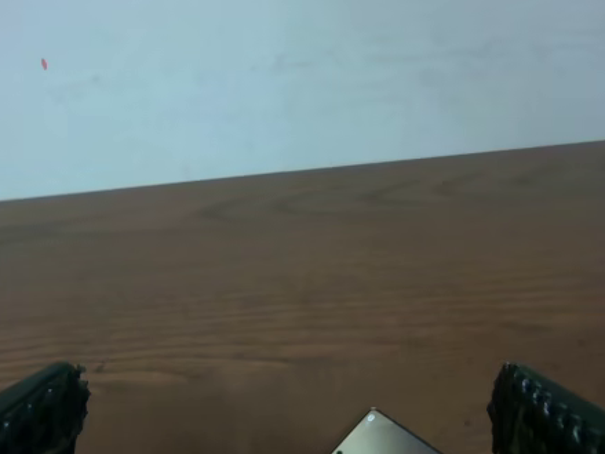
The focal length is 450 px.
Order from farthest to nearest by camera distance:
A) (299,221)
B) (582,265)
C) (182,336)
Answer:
1. (299,221)
2. (582,265)
3. (182,336)

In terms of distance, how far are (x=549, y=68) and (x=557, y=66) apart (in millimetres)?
12

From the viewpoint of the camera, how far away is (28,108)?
0.538m

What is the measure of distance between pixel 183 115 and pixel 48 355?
0.341 metres

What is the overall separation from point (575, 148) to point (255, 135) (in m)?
0.471

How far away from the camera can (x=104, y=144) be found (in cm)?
57.4

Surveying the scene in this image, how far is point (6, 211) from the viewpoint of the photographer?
1.813 ft

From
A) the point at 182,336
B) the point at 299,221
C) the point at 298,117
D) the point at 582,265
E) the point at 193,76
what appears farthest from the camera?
the point at 298,117

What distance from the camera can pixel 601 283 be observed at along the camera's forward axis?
1.282 feet

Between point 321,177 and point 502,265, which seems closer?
point 502,265

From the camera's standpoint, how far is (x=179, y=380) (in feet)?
1.026

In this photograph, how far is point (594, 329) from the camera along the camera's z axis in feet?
1.126

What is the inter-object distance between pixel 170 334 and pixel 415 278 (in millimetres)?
218

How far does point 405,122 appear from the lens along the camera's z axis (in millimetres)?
629

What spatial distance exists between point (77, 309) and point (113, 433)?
144 millimetres

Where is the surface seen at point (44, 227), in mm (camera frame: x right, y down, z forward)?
(-303, 0, 516)

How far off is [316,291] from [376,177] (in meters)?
0.259

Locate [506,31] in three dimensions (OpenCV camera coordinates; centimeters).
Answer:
(26.8, -25.7, 59.3)

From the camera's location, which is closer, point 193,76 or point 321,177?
point 193,76

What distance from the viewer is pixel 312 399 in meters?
0.296

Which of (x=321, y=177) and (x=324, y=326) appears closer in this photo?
(x=324, y=326)

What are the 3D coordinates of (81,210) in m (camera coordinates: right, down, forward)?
(-0.274, -0.021, 0.549)

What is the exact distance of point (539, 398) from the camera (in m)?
0.083
